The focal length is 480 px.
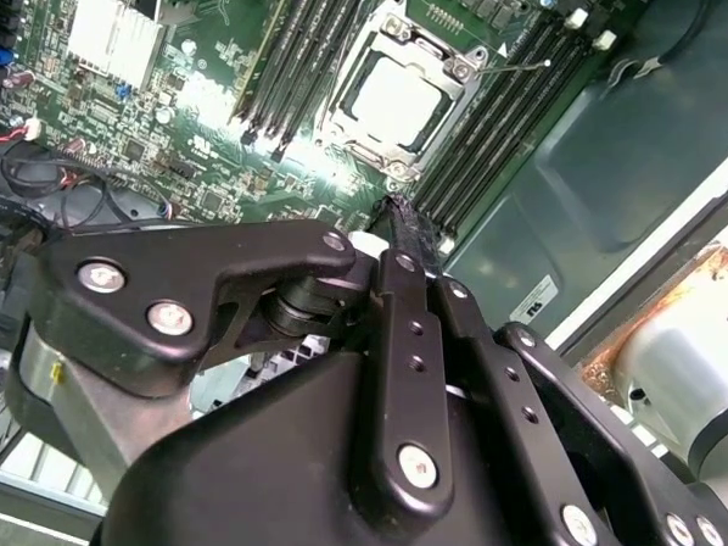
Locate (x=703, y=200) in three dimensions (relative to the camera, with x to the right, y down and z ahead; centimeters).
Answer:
(11.5, -2.5, 16.1)

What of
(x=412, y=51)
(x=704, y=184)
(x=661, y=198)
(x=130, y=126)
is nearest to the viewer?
(x=704, y=184)

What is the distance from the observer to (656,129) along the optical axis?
0.213 metres

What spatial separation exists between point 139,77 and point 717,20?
0.300m

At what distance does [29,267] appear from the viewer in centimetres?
27.7

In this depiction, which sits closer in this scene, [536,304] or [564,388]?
[564,388]

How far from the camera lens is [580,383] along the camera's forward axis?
0.114 meters

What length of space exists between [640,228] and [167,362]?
18.9 cm

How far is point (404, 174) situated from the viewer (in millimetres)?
313

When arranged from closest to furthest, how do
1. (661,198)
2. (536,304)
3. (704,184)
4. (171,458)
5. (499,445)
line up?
(171,458) < (499,445) < (704,184) < (661,198) < (536,304)

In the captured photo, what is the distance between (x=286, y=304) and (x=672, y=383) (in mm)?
351

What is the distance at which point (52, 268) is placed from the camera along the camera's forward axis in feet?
0.229

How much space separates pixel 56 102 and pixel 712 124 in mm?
354

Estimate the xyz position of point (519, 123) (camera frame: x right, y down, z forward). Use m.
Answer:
(0.096, -0.092, 0.296)

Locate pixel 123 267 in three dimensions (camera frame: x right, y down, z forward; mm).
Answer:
(-39, -1, 77)

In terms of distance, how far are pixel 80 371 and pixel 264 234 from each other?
46mm

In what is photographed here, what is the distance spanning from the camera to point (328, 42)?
276 mm

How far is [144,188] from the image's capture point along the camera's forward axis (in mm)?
330

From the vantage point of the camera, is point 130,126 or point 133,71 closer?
point 133,71

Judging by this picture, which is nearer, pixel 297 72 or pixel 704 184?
pixel 704 184

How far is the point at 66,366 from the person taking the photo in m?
0.072

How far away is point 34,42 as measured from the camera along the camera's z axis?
0.927 ft

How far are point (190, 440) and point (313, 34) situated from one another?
262 millimetres
